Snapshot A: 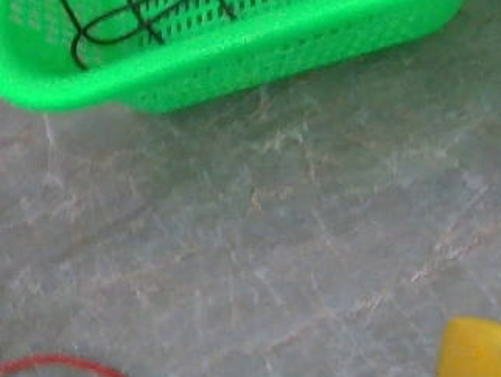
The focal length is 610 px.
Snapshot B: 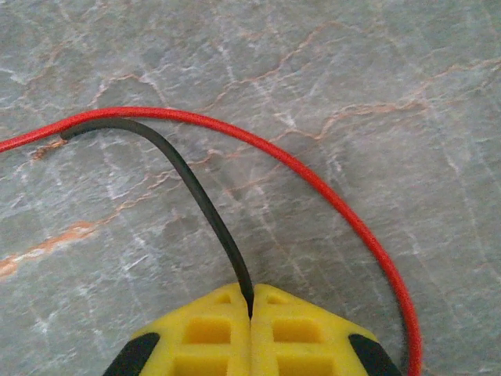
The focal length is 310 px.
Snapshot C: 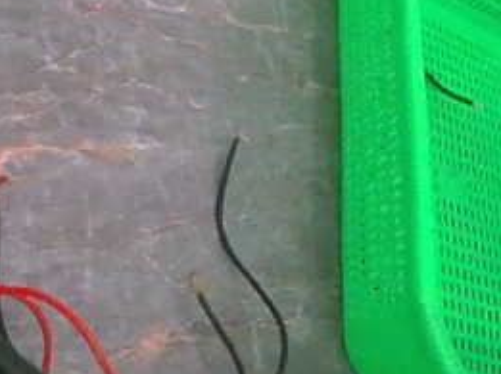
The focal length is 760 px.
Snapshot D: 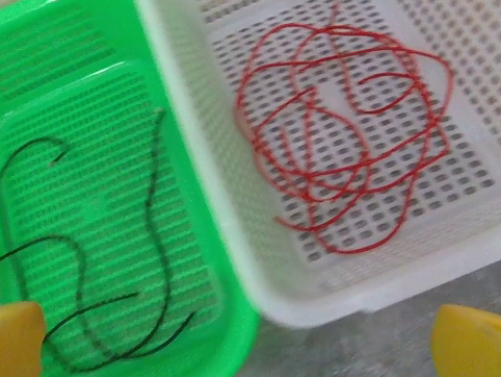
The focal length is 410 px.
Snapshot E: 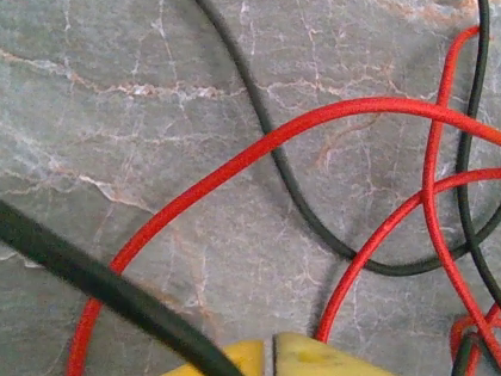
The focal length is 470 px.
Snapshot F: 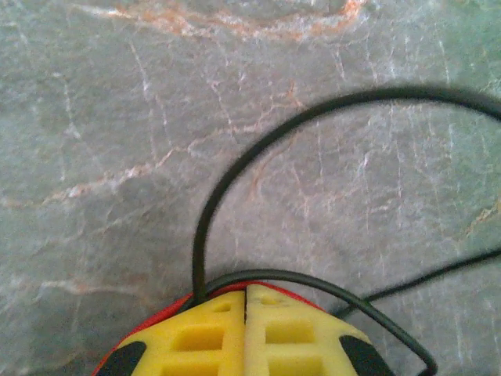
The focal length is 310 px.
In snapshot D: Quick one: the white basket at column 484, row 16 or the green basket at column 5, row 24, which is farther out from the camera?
green basket
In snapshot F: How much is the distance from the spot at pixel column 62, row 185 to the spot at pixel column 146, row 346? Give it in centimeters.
5.0
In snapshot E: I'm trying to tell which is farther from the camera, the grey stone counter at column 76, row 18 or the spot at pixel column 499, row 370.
spot at pixel column 499, row 370
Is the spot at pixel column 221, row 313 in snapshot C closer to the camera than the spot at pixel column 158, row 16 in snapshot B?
No
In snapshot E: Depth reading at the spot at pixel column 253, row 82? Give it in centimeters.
12.7
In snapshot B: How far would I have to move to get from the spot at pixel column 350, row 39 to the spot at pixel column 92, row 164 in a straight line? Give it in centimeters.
9.1
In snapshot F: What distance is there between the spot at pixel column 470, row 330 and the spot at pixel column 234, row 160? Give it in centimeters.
12.3
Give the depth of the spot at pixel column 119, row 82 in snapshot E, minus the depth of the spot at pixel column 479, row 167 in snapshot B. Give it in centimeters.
2.9
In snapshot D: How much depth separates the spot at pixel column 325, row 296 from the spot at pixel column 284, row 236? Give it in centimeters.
10.2
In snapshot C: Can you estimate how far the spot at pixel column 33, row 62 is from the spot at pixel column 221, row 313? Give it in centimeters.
16.1
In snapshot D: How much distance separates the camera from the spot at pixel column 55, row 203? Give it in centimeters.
40.1
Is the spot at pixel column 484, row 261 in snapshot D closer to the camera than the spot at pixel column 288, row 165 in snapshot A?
Yes
